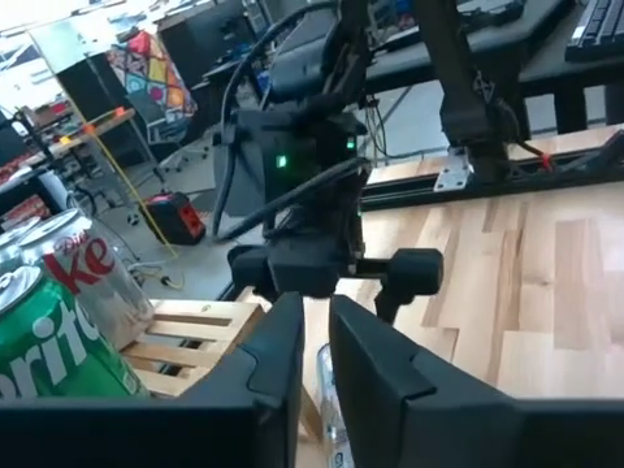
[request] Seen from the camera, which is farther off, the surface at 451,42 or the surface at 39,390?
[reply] surface at 451,42
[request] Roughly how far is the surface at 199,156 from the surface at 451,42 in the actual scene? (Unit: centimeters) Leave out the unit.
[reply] 477.5
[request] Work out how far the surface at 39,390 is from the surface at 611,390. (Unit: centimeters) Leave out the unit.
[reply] 41.8
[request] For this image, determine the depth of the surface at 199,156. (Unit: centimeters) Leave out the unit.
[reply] 500.3
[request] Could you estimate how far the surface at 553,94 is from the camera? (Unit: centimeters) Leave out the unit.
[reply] 88.0
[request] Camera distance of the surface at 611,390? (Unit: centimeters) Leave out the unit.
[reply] 36.0
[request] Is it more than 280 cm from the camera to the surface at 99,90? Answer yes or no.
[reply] Yes.
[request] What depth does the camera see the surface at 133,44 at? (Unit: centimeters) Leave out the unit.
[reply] 464.4
